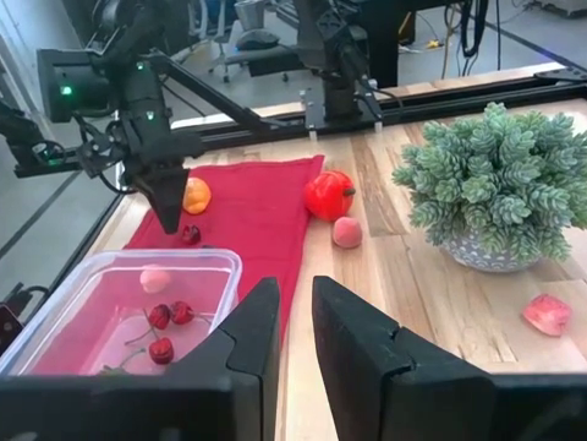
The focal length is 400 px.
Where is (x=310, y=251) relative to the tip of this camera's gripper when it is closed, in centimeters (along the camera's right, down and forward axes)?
(1.7, 1.6, 33.7)

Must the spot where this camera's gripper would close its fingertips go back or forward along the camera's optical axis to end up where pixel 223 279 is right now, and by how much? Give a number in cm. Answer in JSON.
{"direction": "forward", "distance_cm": 25.2}

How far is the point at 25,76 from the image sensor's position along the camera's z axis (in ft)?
11.29

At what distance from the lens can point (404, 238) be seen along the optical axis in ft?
1.46

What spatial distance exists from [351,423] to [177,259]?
0.31 metres

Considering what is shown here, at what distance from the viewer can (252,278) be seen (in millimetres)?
420

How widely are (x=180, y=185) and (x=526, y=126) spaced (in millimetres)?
344

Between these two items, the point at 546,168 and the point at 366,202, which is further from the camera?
the point at 366,202

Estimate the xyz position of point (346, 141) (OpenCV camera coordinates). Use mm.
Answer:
(85, -128, 658)

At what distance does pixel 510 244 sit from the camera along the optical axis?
12.61 inches

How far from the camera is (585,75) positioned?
0.67 m

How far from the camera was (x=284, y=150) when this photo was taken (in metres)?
0.66

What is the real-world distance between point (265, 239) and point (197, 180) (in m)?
0.15

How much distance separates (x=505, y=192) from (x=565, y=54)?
12.534 feet

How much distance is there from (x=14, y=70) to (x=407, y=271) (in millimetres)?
4215

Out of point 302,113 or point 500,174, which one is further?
point 302,113

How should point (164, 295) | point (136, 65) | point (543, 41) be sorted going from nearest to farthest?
point (164, 295)
point (136, 65)
point (543, 41)

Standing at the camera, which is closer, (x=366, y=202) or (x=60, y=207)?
(x=366, y=202)

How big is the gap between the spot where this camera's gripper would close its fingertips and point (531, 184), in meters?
0.27

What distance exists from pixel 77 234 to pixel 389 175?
2.02 m

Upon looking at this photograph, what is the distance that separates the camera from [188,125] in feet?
2.63

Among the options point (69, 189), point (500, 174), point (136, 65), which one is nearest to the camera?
point (500, 174)

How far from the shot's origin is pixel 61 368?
0.33m

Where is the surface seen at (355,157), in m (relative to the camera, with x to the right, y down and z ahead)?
(0.091, -0.095, 0.607)

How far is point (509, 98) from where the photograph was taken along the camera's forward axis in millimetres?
665

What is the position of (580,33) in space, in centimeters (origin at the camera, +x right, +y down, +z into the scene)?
(247.9, -162.2, 366.9)

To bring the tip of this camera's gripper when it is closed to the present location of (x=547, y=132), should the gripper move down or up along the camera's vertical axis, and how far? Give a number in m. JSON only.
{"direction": "up", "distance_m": 0.085}
